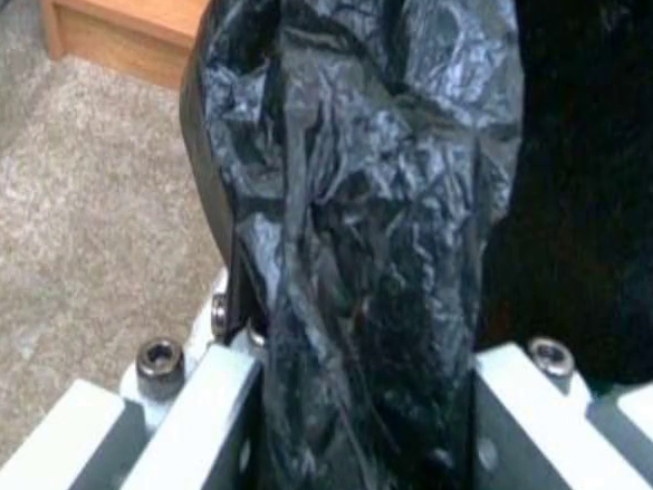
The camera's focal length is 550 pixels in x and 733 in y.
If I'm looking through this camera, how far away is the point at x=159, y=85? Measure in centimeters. 56.1
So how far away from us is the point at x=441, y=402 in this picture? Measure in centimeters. 9.4
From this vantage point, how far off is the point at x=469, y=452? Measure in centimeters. 10.3
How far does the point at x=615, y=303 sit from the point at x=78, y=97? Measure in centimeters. 49.3
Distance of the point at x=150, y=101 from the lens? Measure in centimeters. 54.9
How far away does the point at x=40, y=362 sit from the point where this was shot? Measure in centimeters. 39.8
